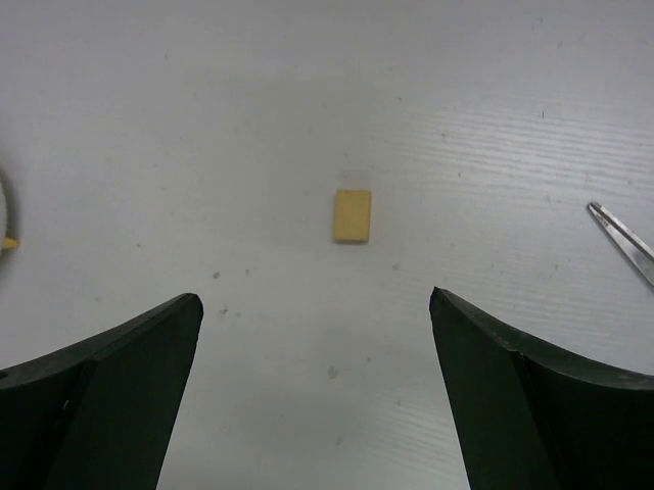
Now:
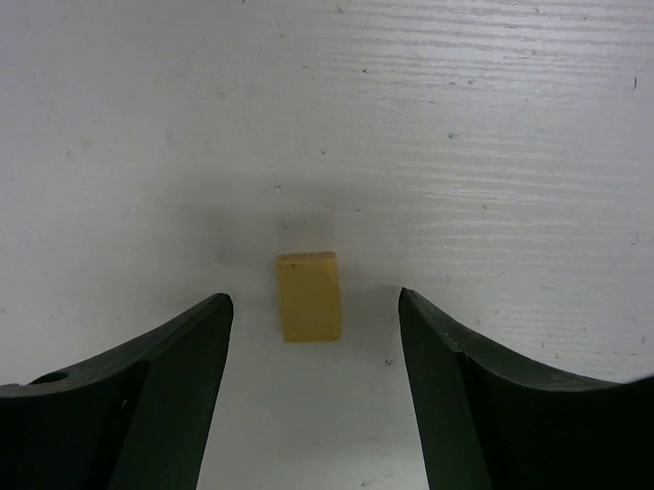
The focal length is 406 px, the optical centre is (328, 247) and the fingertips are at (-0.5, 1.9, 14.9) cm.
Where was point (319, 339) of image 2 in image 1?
[355, 239]
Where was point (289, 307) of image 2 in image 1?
[340, 215]
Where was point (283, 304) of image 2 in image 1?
[336, 214]
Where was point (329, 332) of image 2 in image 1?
[362, 233]
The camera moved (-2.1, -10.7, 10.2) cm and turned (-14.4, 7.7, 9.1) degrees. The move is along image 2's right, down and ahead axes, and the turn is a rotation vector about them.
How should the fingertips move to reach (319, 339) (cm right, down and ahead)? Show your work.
Same point in image 1: (355, 239)
Lens distortion: small
Corrected for the turn = (355, 239) rotated by (14.4, -7.7, -9.1) degrees = (290, 134)
Disparity in y = 134 - 339 = -205 px
Pixels from centre = 134 - 247 = -113 px
Depth = (focal length * move down - pixels from centre * move ahead) / disparity = (406 * (-10.7) - (-113) * 10.2) / (-205) = (-4344.2 - (-1152.6)) / (-205) = -3191.6 / (-205) = 15.6 cm
Right of the camera = (x - centre x) * depth / focal length = (319 - 328) * 15.6 / 406 = -0.3 cm
Down from the camera = (y - centre y) * depth / focal length = (339 - 247) * 15.6 / 406 = 3.5 cm
From the fingertips = (right, down, depth) - fingertips = (-0.3, 3.5, 15.6) - (-0.5, 1.9, 14.9) = (0.2, 1.6, 0.7) cm
Would the fingertips close on that exact spot? maybe
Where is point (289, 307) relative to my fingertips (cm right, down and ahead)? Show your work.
Same point in image 1: (340, 215)
Lens distortion: small
Corrected for the turn = (340, 215) rotated by (14.4, -7.7, -9.1) degrees = (270, 111)
Disparity in y = 111 - 307 = -196 px
Pixels from centre = 111 - 247 = -136 px
Depth = (focal length * move down - pixels from centre * move ahead) / disparity = (406 * (-10.7) - (-136) * 10.2) / (-196) = (-4344.2 - (-1387.2)) / (-196) = -2957 / (-196) = 15.1 cm
Right of the camera = (x - centre x) * depth / focal length = (289 - 328) * 15.1 / 406 = -1.5 cm
Down from the camera = (y - centre y) * depth / focal length = (307 - 247) * 15.1 / 406 = 2.2 cm
From the fingertips = (right, down, depth) - fingertips = (-1.5, 2.2, 15.1) - (-0.5, 1.9, 14.9) = (-1.0, 0.3, 0.2) cm
Would the fingertips close on that exact spot? yes
